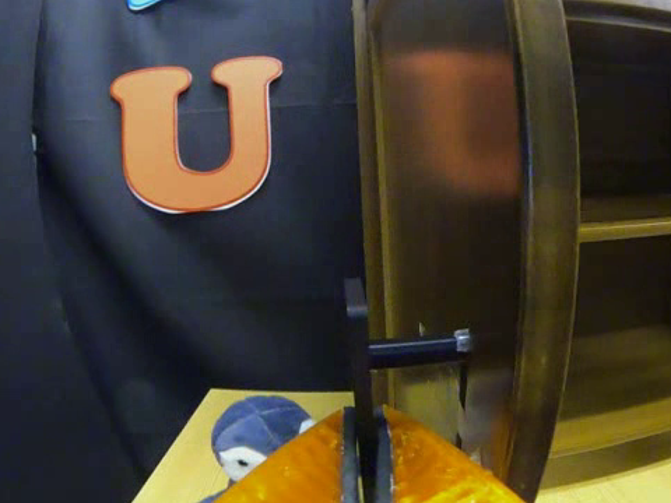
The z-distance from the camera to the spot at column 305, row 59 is 70.4 cm.
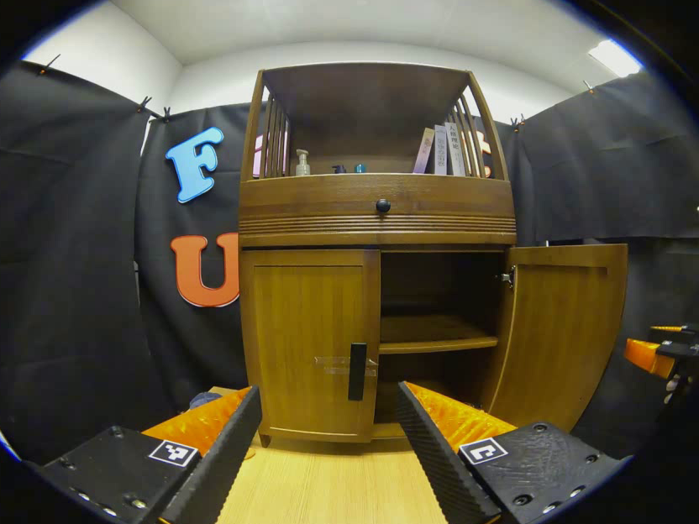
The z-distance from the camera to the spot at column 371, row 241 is 47.1 cm.
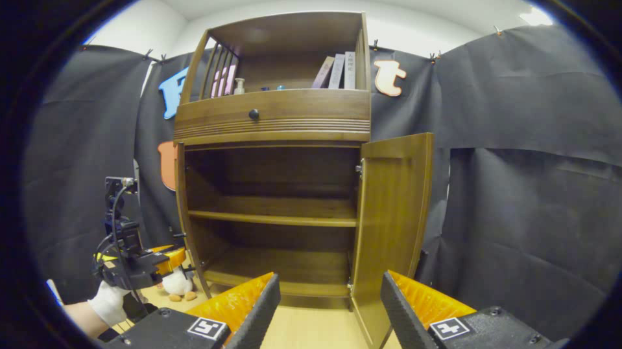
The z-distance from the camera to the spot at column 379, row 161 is 37.6 cm.
